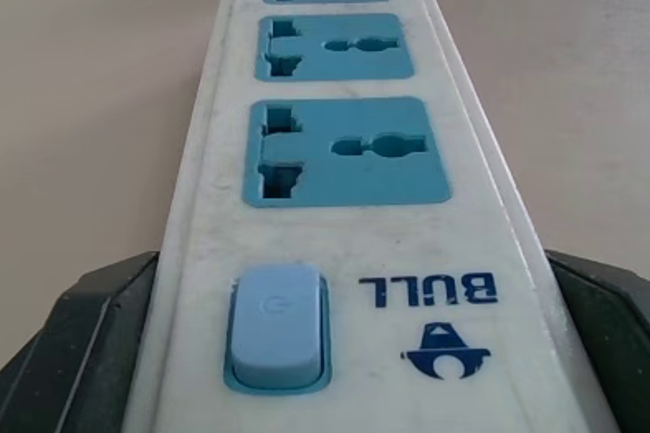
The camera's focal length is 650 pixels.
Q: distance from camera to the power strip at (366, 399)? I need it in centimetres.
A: 7.3 centimetres.
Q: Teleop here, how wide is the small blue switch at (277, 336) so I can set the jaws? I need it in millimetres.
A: 11 millimetres.
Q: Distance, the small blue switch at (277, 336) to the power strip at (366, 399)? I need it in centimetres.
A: 1.3 centimetres.
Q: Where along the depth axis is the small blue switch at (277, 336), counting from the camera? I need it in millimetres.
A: 77 millimetres.
